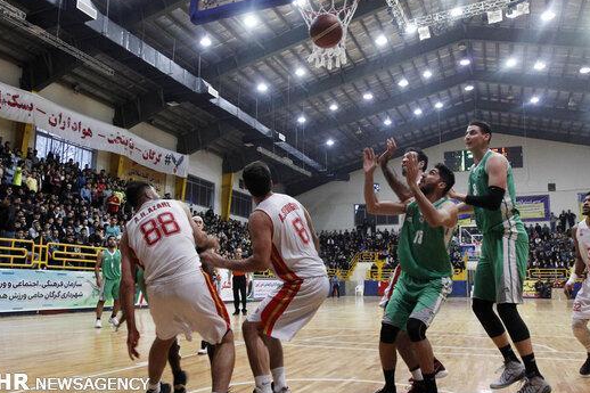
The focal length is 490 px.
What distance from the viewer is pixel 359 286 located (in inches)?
1092

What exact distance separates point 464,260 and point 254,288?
12.1 metres

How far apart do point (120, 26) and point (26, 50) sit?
4350 millimetres

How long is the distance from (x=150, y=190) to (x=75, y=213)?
13060 mm

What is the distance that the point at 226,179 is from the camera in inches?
1110

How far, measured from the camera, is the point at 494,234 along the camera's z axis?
148 inches

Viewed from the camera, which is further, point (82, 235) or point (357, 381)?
point (82, 235)

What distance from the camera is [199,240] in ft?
10.9

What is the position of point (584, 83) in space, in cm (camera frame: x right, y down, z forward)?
(1226, -477, 2109)

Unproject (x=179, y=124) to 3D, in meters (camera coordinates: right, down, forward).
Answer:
(-5.48, -3.40, 23.39)

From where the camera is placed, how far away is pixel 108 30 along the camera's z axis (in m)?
13.1

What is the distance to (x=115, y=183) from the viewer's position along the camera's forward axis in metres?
18.9

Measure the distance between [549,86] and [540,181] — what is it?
1082 cm

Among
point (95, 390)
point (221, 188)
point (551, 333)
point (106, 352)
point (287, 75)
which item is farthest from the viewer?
point (221, 188)

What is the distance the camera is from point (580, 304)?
4679mm

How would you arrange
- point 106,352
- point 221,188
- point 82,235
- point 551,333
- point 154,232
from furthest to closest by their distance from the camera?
point 221,188 → point 82,235 → point 551,333 → point 106,352 → point 154,232

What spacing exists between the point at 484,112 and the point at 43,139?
918 inches

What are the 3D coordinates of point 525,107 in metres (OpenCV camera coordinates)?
(12.19, -4.69, 26.31)

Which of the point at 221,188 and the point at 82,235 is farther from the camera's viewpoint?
the point at 221,188

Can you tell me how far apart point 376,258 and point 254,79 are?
1465cm

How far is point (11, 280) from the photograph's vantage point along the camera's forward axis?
1129cm

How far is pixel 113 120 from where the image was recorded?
66.5ft

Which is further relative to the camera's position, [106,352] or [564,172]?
[564,172]
